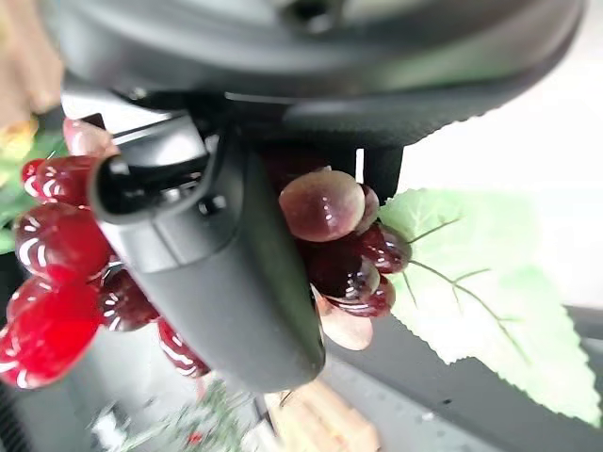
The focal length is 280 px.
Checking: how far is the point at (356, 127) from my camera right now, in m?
0.067 m

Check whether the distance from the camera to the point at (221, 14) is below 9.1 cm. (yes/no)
Yes

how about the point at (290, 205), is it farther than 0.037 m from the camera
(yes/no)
Yes

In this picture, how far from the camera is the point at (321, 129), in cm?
6.8 cm

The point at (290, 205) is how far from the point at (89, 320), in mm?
83 mm

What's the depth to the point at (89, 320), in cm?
10.0 cm

